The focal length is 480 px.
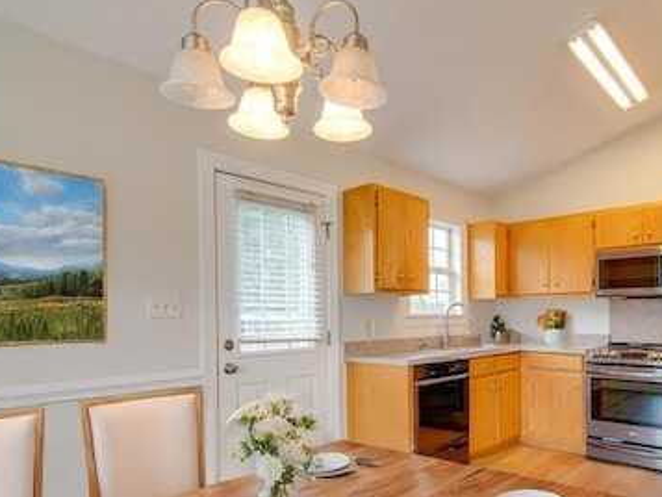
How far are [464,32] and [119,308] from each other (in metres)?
2.33

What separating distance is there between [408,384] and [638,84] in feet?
8.92

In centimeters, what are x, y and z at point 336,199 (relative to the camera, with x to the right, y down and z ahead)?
(8, -34, 372)

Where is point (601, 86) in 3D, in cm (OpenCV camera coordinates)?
(193, -114, 333)

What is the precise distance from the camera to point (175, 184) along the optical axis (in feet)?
9.68

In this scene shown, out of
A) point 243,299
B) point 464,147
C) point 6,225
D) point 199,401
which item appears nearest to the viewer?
point 199,401

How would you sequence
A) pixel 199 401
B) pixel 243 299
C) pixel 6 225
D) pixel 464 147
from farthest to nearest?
pixel 464 147 → pixel 243 299 → pixel 6 225 → pixel 199 401

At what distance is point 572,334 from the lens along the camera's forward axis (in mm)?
4402

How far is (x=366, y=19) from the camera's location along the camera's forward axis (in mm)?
2625

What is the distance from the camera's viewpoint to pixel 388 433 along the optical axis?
10.8 ft

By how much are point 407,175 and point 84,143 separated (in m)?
2.45

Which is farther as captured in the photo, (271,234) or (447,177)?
(447,177)

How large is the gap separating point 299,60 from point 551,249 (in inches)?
148

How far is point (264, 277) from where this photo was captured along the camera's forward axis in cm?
327

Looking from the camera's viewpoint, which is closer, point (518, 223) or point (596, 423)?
point (596, 423)

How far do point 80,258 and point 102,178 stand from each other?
412 millimetres

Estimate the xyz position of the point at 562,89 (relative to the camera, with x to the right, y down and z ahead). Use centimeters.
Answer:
(165, -110, 337)

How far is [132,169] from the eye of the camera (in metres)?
2.81

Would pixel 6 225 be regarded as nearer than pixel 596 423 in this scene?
Yes

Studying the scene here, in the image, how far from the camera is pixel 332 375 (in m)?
3.53

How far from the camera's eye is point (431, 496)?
4.25 ft

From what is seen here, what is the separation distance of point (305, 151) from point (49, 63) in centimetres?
144

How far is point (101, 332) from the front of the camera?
8.45 feet
